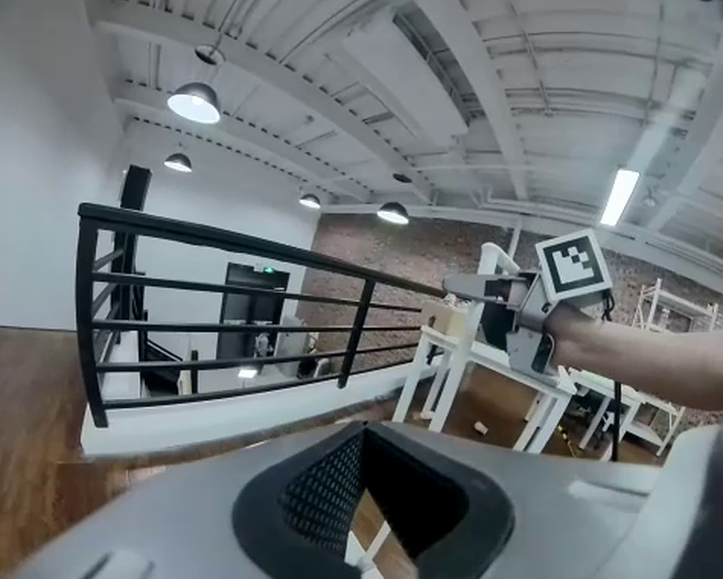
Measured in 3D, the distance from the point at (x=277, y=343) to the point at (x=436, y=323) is 6673mm.
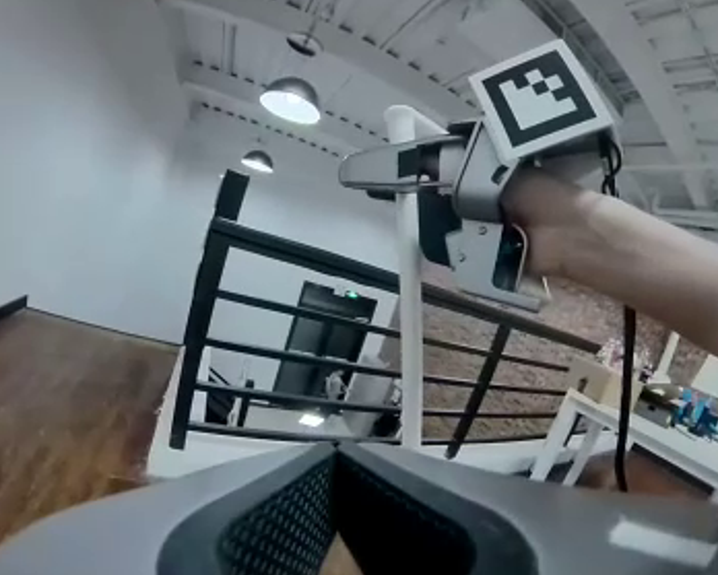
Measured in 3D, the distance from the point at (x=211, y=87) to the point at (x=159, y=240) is 2961mm.
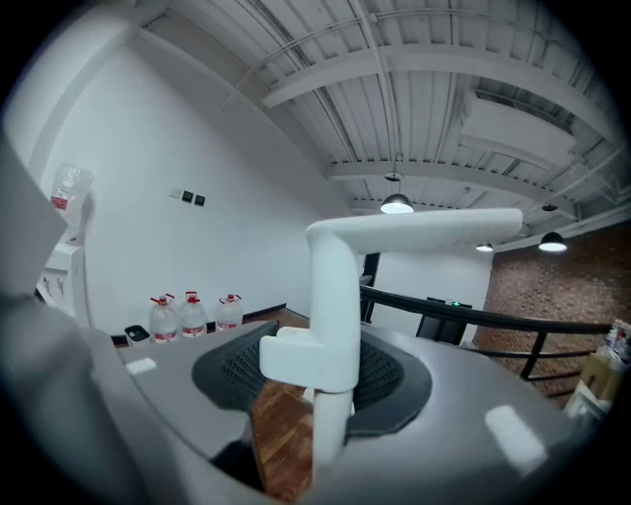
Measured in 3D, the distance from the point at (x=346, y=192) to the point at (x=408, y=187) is 1616mm.
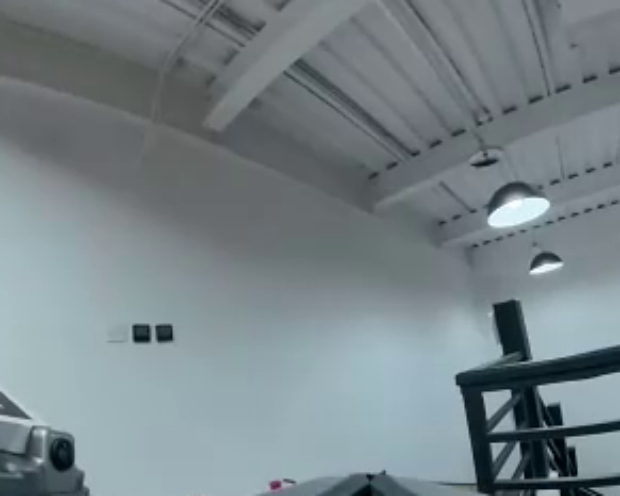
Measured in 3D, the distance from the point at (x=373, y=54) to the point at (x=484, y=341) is 4937mm.
